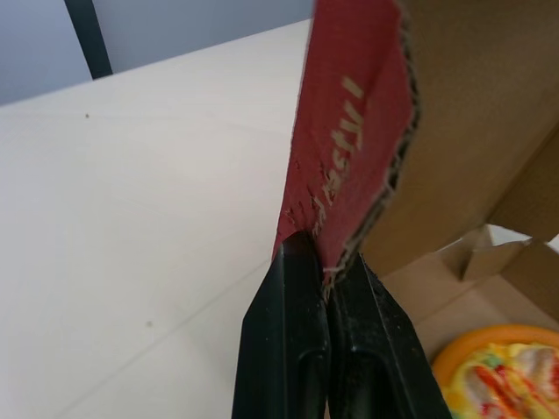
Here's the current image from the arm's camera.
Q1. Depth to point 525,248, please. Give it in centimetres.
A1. 26.4

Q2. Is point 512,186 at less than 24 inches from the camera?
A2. yes

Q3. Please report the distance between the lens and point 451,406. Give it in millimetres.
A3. 201

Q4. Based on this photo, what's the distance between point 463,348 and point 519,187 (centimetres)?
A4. 12.8

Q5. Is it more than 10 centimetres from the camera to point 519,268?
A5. yes

